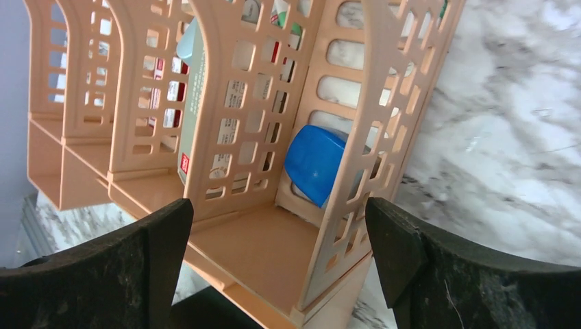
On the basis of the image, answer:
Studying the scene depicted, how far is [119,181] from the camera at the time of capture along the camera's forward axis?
0.208 metres

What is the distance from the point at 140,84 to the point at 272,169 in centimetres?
10.7

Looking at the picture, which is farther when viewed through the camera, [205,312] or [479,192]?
[205,312]

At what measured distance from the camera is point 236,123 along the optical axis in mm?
174

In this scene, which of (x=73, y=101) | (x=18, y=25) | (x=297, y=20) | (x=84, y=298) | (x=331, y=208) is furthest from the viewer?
(x=18, y=25)

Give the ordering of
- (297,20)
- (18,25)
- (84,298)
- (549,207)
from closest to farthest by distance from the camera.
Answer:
(84,298) → (549,207) → (297,20) → (18,25)

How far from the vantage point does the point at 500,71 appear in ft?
0.485

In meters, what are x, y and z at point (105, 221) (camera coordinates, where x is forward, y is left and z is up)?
(0.402, 0.256, -0.075)

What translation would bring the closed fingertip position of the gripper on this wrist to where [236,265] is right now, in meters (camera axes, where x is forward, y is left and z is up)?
(0.000, 0.021, -0.032)

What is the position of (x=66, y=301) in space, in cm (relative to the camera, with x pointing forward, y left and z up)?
(6.4, 5.0, -3.0)

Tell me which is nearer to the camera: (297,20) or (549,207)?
(549,207)

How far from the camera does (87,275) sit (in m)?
0.071

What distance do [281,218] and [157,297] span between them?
11.0 centimetres

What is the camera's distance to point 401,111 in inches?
5.64

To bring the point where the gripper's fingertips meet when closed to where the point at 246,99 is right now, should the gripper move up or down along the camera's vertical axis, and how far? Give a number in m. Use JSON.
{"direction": "up", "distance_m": 0.057}

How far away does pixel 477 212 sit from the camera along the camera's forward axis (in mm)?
158

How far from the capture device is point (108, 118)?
0.261 m

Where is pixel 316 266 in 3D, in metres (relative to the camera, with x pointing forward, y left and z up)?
(0.121, -0.010, -0.041)

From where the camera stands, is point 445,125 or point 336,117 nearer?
point 445,125

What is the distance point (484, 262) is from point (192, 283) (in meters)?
0.294

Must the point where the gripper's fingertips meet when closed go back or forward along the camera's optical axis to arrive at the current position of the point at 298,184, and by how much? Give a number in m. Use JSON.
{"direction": "forward", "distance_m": 0.058}

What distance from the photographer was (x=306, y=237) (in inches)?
7.63

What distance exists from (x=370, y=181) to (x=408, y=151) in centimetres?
4.6

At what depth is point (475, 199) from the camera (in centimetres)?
15.8

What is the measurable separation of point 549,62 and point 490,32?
30 millimetres

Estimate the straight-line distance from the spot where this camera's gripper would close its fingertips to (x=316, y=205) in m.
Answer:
0.066

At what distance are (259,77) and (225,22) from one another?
0.038 metres
